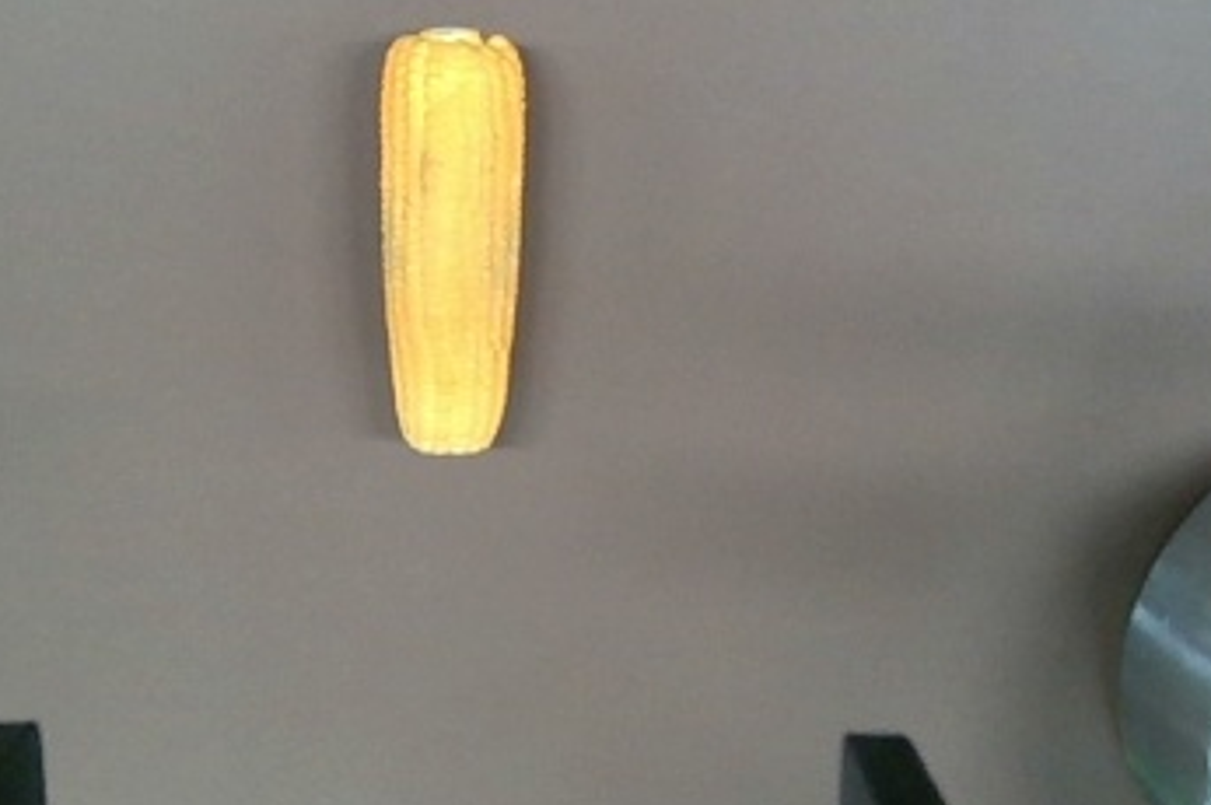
How wide does the corn at pixel (453, 89) measure? Tell me briefly.
Answer:
48 mm or so.
Find the depth of the corn at pixel (453, 89). Tell me briefly.
Answer:
Approximately 459 mm.
How long do you think the corn at pixel (453, 89) is? Tell me briefly.
Answer:
153 mm end to end.
